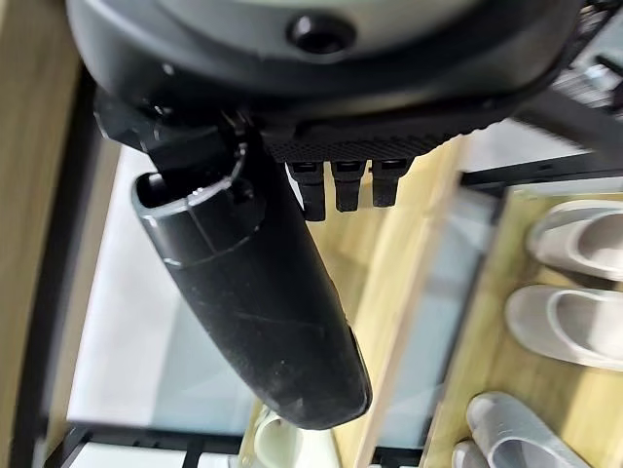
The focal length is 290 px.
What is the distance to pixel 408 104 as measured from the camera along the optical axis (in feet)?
0.169

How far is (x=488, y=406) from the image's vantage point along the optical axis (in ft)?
1.674

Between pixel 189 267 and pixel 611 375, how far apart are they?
1.876 ft

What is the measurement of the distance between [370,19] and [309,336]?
2.70 inches

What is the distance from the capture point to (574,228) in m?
0.421

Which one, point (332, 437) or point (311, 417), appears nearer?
point (311, 417)

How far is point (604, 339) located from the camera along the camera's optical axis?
37.9 centimetres

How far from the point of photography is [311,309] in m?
0.077

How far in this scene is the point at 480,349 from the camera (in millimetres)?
527

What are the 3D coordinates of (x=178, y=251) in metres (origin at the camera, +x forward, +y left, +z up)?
(0.061, 0.027, -0.002)

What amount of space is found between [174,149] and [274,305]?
0.040 m

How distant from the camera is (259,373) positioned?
80 mm

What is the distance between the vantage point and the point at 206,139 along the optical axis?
0.056 metres

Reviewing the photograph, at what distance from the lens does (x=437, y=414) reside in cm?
53.8

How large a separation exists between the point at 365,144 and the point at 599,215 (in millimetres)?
503

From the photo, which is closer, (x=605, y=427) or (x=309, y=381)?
(x=309, y=381)

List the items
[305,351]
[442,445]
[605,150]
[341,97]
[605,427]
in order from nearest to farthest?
[341,97] → [305,351] → [605,150] → [605,427] → [442,445]

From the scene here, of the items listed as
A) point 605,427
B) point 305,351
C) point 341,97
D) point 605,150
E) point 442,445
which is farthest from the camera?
point 442,445

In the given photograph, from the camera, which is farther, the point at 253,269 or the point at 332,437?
the point at 332,437

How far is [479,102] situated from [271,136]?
0.129 ft

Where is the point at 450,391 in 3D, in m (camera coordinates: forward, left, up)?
(0.535, -0.254, -0.271)

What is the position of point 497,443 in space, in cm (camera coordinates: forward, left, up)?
(44.8, -28.7, -30.8)

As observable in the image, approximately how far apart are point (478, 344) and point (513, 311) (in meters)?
0.083
